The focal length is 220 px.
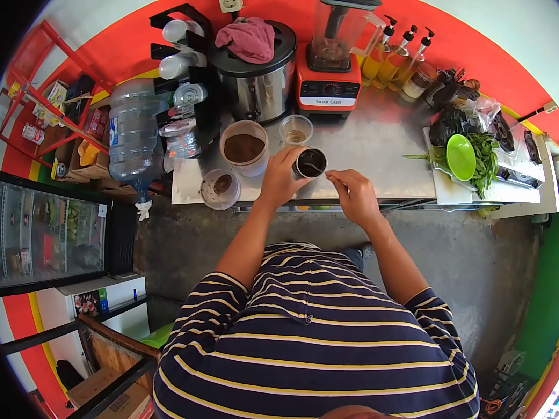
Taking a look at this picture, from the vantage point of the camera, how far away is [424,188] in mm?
616

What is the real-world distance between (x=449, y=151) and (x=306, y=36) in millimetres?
613

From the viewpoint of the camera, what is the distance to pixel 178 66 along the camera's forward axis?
0.36 metres

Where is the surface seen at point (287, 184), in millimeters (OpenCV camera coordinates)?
(18, -57, 485)

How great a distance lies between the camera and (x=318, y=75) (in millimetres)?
502

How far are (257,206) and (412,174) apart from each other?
1.749 feet

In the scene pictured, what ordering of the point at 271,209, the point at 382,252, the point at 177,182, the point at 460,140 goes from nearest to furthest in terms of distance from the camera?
the point at 382,252, the point at 271,209, the point at 460,140, the point at 177,182

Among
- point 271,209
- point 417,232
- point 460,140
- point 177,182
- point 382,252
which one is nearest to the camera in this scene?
point 382,252

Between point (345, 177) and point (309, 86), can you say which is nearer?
point (345, 177)

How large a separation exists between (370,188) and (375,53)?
49.2 cm

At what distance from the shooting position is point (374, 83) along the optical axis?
64.3cm

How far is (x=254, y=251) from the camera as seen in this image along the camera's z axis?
1.422 feet

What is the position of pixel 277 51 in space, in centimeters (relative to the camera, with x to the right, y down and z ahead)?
(-1.4, -35.7, 38.8)

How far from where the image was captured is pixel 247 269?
1.362 feet

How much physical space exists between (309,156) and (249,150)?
0.550ft

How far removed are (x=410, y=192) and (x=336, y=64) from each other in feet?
1.54

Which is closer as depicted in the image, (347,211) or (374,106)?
(347,211)

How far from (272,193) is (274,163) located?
0.07 metres

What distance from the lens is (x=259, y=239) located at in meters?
0.45

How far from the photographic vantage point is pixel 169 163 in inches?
19.02

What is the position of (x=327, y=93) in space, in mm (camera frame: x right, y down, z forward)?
(129, -335, 539)

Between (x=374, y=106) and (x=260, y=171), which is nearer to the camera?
(x=260, y=171)

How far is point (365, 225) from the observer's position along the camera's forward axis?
40.0cm
